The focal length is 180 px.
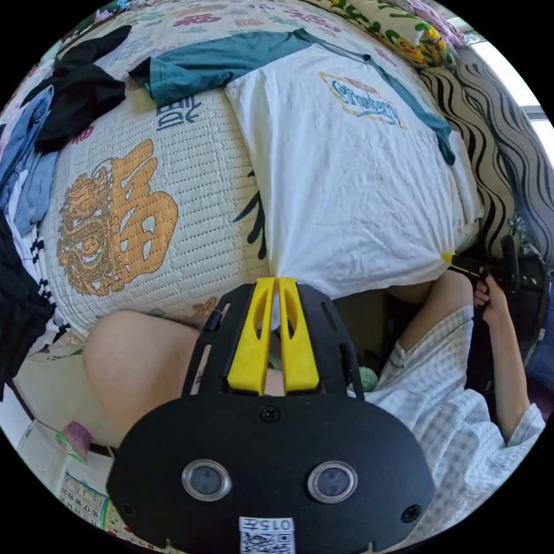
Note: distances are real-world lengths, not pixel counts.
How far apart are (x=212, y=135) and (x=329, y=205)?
0.172 metres

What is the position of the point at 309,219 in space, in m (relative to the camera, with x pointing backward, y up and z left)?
(-0.210, 0.070, -0.040)

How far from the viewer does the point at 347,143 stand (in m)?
0.211

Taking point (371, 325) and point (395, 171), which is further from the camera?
point (371, 325)

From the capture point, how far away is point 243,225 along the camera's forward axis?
0.187 metres

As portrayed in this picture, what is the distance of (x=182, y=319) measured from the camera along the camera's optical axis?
0.648 feet

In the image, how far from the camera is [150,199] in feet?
0.508

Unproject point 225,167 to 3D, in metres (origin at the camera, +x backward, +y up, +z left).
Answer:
(-0.175, 0.124, 0.059)

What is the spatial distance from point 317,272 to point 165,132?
0.884ft

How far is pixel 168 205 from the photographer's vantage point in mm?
162

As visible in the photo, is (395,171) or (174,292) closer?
(174,292)

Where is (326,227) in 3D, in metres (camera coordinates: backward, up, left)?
(-0.219, 0.063, -0.064)

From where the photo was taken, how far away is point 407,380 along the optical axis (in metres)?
0.233

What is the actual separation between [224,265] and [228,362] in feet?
0.441

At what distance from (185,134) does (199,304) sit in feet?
0.685

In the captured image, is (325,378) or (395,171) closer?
(325,378)

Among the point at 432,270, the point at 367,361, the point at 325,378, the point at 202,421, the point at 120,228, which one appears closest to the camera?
the point at 202,421

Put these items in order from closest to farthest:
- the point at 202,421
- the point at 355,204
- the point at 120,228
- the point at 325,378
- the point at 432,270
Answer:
the point at 202,421 < the point at 325,378 < the point at 120,228 < the point at 355,204 < the point at 432,270

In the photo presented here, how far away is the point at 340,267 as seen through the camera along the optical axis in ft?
0.785

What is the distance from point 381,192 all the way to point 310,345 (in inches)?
10.85

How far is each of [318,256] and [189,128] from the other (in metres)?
0.233

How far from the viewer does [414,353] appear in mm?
281

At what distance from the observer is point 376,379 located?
298 mm
